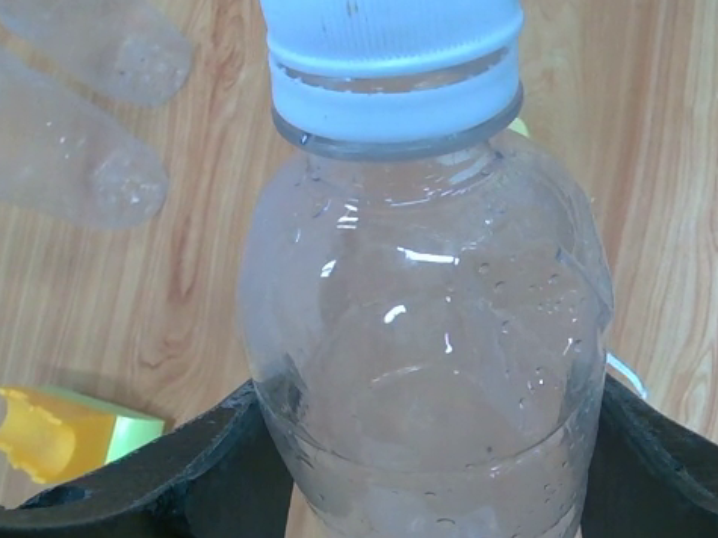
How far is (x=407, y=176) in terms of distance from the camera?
0.076 meters

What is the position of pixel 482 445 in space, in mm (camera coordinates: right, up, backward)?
(17, -24, -87)

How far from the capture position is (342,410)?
0.090 meters

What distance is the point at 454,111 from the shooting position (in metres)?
0.071

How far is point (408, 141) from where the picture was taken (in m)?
0.073

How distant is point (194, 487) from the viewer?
82 mm

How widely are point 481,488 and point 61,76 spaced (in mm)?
425

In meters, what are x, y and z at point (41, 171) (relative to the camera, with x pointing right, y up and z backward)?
(-0.149, 0.046, -0.333)

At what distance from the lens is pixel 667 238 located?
0.302 metres

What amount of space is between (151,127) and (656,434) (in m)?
0.380

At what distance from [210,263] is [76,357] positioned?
10.2cm

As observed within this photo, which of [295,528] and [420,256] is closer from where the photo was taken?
[420,256]

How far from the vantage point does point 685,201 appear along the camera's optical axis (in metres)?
0.301

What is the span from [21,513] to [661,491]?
0.257ft

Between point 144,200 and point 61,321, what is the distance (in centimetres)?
9.3

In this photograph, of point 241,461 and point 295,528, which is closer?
point 241,461

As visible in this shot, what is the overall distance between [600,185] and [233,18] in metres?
0.241

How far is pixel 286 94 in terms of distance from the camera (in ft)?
0.246

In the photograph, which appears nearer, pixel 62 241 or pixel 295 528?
pixel 295 528

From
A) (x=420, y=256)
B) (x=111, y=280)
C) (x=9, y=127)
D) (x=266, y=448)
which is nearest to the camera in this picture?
(x=420, y=256)

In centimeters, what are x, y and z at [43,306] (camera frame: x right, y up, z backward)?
(-19.0, -2.3, -42.4)

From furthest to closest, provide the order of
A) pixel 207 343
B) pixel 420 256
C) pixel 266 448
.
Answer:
pixel 207 343, pixel 266 448, pixel 420 256

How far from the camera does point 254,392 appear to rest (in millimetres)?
119
